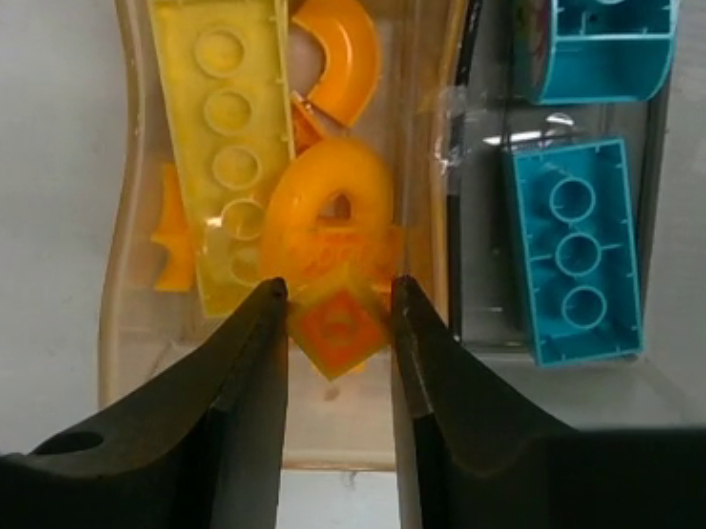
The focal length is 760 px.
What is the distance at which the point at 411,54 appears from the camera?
219mm

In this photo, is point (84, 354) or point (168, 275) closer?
point (168, 275)

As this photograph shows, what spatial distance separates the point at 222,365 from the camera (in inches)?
4.00

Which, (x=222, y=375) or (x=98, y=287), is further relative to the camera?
(x=98, y=287)

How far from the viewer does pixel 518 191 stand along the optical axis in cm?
21.3

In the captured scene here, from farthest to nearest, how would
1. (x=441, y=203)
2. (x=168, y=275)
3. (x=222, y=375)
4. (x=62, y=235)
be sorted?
(x=62, y=235) > (x=168, y=275) > (x=441, y=203) > (x=222, y=375)

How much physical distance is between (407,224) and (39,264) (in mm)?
115

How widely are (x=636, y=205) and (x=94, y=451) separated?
20.5 centimetres

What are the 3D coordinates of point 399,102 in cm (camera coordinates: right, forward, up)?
(1.4, 22.3, 4.9)

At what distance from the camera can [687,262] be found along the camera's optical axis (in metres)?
0.243

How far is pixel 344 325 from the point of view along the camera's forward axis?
148mm

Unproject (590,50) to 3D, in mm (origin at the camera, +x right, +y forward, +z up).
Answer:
(62, 192, 56)

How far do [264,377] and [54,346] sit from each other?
15.2 centimetres

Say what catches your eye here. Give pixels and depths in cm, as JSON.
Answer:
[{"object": "amber bin", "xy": [119, 21], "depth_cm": 19.9}, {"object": "orange brick", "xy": [340, 333], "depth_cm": 14.9}]

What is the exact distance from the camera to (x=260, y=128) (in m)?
0.197

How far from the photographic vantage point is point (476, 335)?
245 millimetres

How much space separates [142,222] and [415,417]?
0.155 metres

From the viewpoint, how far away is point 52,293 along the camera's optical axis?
23.8cm
